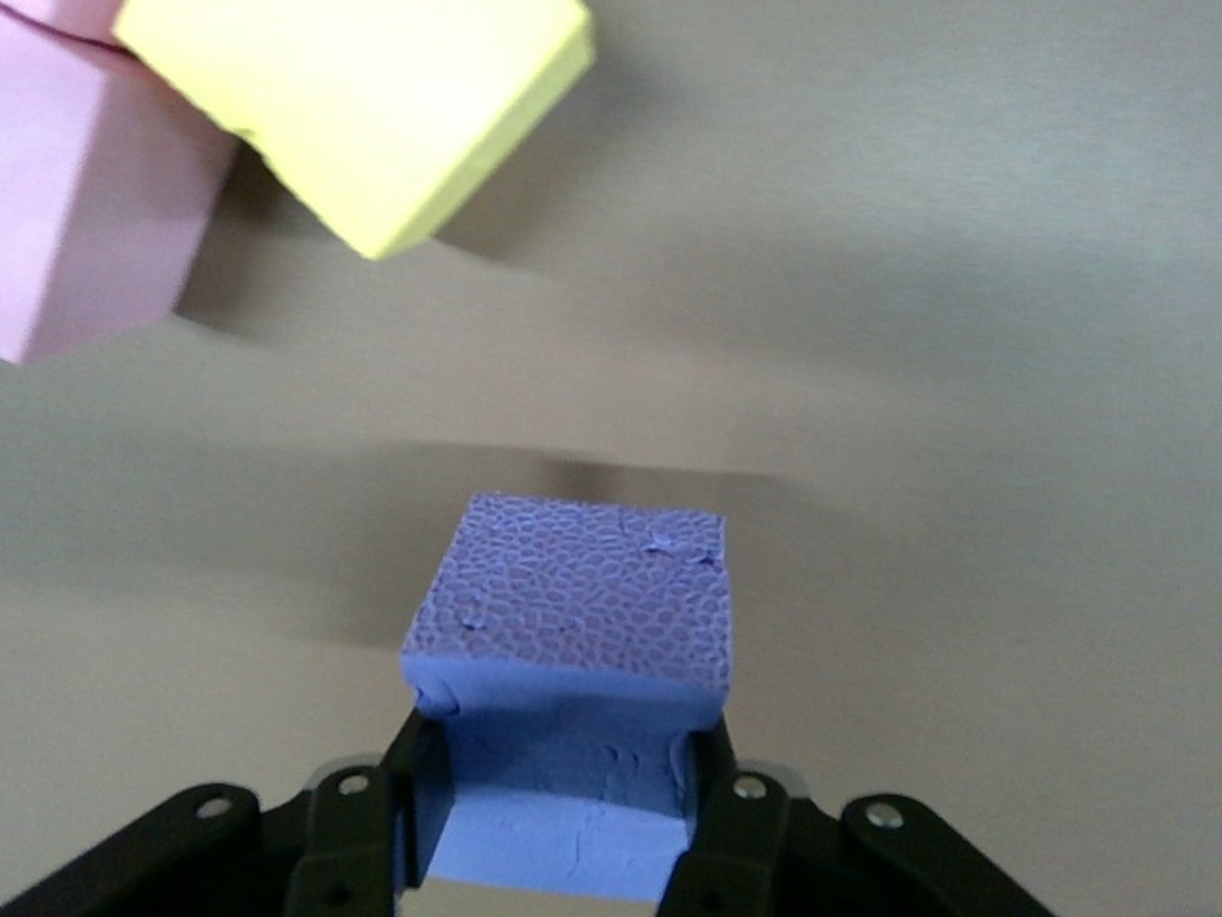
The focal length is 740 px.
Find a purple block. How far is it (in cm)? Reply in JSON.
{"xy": [566, 648], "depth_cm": 13.4}
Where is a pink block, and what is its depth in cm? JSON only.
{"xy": [111, 167], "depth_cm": 15.0}
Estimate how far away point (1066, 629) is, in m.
0.25
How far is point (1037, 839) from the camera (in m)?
0.29
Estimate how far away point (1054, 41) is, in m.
0.19
